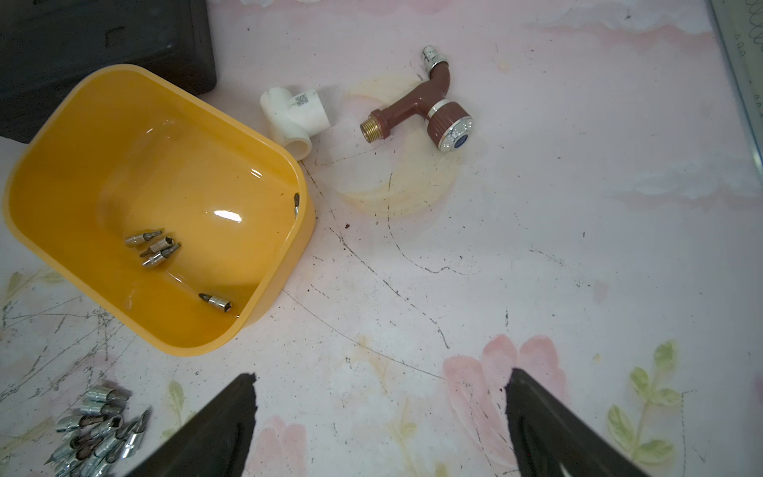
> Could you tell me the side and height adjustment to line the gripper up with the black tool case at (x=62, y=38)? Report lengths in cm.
Left: 29.9 cm; up: 12.8 cm.
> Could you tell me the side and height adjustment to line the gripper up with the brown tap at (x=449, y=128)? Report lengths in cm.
Right: 6.1 cm; up: 5.9 cm.
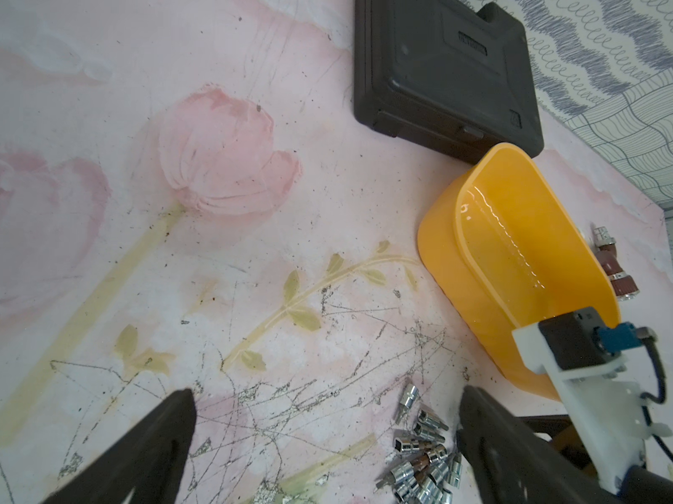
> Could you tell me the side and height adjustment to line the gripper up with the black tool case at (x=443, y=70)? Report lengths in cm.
Right: 11.3 cm; up: 10.6 cm.
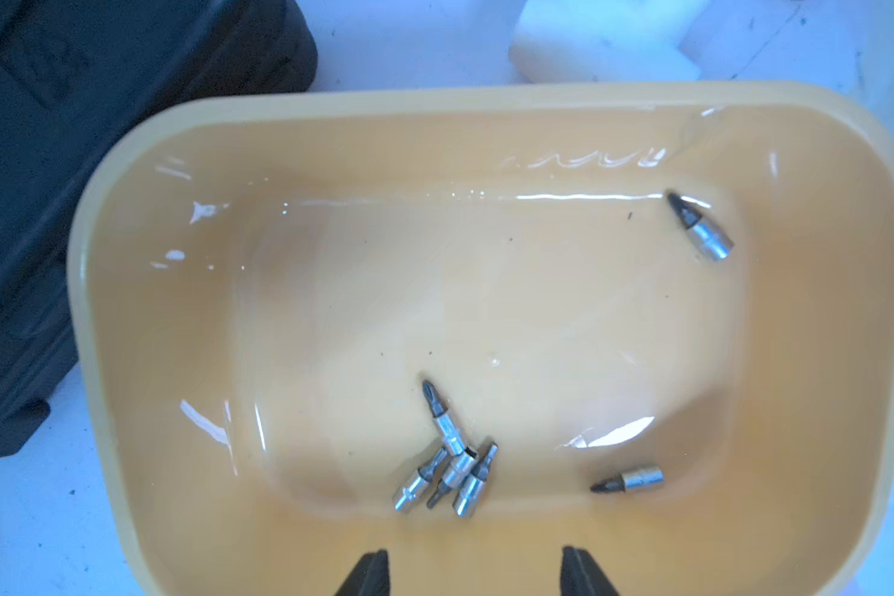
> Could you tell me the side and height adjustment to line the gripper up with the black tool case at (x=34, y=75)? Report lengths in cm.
Left: 11.5 cm; up: 9.9 cm.
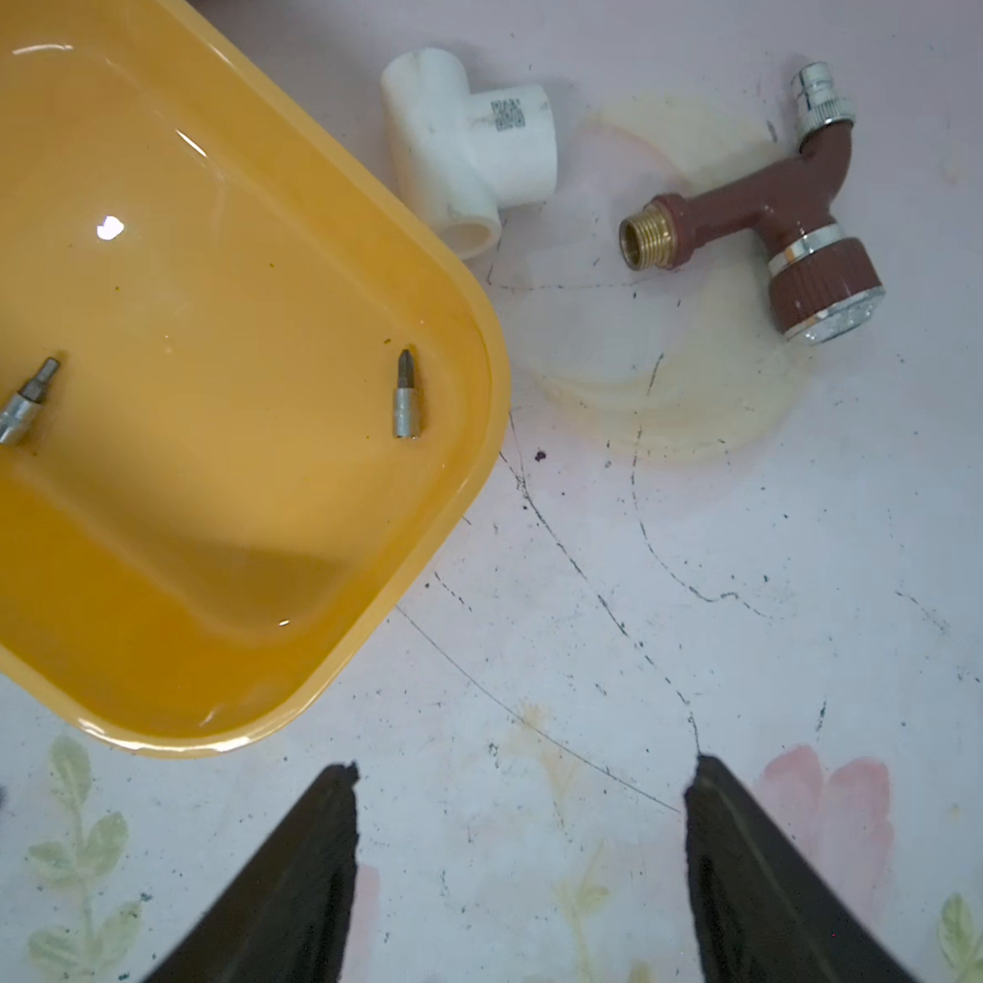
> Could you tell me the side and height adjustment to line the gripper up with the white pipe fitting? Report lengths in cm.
Left: 1.8 cm; up: 9.6 cm.
